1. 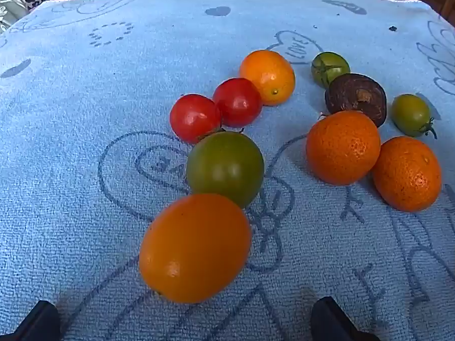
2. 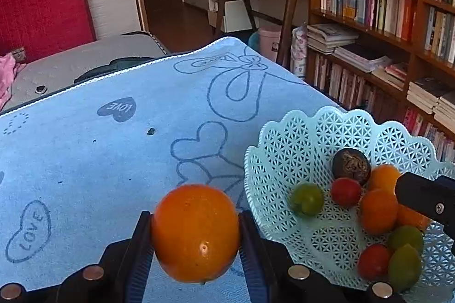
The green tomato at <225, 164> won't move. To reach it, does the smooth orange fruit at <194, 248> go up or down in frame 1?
up
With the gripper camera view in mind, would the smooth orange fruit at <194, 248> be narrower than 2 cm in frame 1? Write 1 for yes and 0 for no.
0
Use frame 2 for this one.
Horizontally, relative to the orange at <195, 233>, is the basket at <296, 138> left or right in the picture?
right
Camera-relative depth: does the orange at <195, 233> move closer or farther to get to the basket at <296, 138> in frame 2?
farther
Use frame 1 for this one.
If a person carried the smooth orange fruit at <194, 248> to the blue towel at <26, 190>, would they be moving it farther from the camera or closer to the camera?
farther
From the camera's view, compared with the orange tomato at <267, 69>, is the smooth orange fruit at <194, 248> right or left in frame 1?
left
